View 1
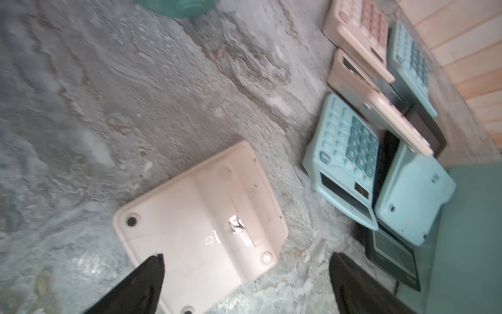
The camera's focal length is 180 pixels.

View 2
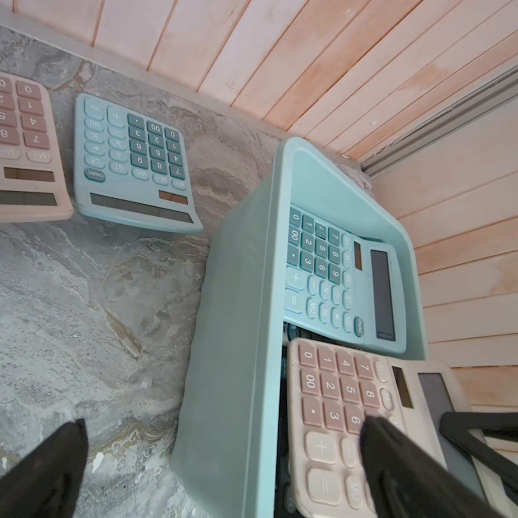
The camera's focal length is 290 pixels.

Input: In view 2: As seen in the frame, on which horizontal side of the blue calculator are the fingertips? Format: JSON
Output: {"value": "right"}
